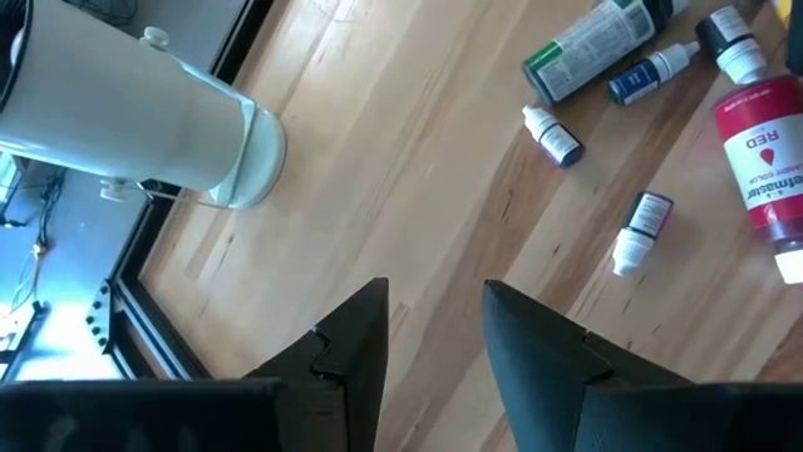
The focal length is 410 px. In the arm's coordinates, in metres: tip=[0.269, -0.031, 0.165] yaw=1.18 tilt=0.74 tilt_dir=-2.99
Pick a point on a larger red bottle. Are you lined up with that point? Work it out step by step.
Larger red bottle: at (759, 112)
Spot straight below the gripper: (533, 322)
Gap right in the picture: about 0.119 m
Gap up in the picture: about 0.094 m
Picture right, in the arm's axes = (cos(yaw), sin(yaw)) = (cos(1.18), sin(1.18)) = (0.381, 0.925)
Picture up, in the arm's axes = (-sin(yaw), cos(yaw)) = (-0.925, 0.381)
Move = gap right * picture right + gap up * picture up = 0.119 * (0.381, 0.925) + 0.094 * (-0.925, 0.381) = (-0.042, 0.146) m
Goal = tip + move = (0.269, -0.031) + (-0.042, 0.146) = (0.227, 0.115) m
Length of the move = sqrt((-0.042)^2 + 0.146^2) = 0.152 m
Lined up (within 0.02 m)? 0.152 >= 0.02, so no
